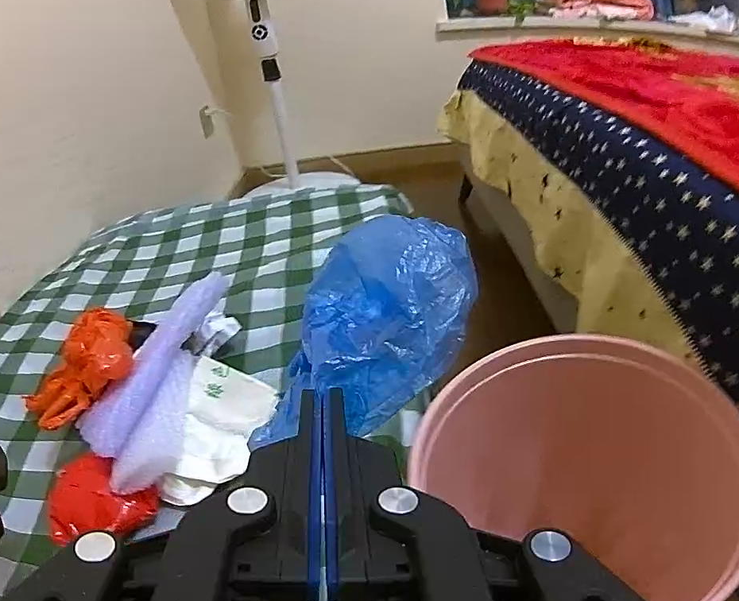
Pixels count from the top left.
### Is the distance from the camera to the surface at 717,193 greater than the distance to the surface at 461,206? Reply YES or NO.
NO

### Which one is closer up, the surface at 182,118 or the surface at 636,20?
the surface at 182,118

### Compute the depth of the surface at 234,270 in camera coordinates. Answer in centimetres.
~52.4 cm

